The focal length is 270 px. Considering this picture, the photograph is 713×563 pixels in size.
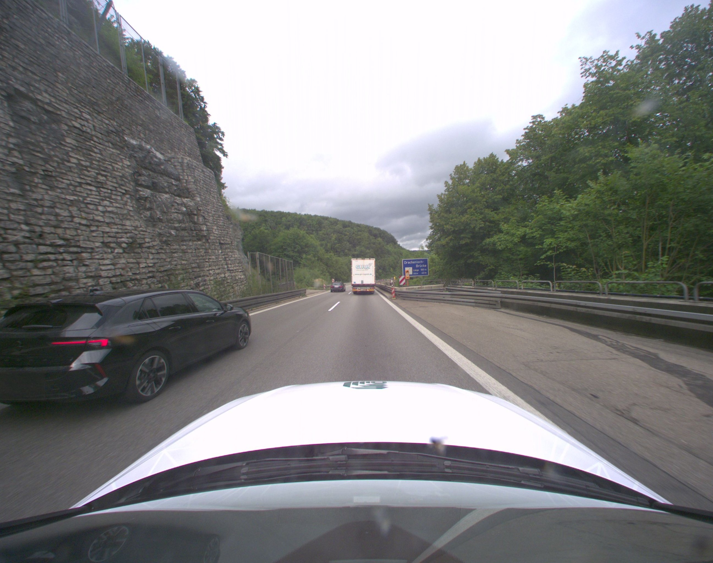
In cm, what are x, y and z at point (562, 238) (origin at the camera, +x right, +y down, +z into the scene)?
(1120, -227, 1486)

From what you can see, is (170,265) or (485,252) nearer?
(170,265)

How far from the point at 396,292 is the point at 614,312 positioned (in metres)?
16.1

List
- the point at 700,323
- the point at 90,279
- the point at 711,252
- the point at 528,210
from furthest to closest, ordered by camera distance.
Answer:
1. the point at 528,210
2. the point at 711,252
3. the point at 90,279
4. the point at 700,323

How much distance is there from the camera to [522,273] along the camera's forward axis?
18.3 metres

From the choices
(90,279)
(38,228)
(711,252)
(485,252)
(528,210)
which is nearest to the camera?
(38,228)

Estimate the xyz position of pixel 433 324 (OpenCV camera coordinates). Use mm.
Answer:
(2473, 1498, 9150)

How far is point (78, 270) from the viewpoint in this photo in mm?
7280

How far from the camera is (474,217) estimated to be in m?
19.6

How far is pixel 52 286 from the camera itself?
6560mm

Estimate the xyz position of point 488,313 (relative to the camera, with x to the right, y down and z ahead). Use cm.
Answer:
(517, 136, 1090)

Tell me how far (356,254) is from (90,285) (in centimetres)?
2161

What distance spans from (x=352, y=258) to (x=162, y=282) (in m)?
18.9

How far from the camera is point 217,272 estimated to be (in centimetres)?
1433

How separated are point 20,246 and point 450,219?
2114cm

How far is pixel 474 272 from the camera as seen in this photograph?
84.7ft

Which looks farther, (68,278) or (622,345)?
(68,278)

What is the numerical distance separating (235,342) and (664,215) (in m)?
16.1

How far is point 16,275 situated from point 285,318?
23.0ft

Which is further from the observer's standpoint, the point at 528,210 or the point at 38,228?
the point at 528,210

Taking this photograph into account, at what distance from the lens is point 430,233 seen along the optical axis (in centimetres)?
2476

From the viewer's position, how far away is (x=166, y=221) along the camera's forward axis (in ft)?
38.7

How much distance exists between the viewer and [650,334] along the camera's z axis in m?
5.98
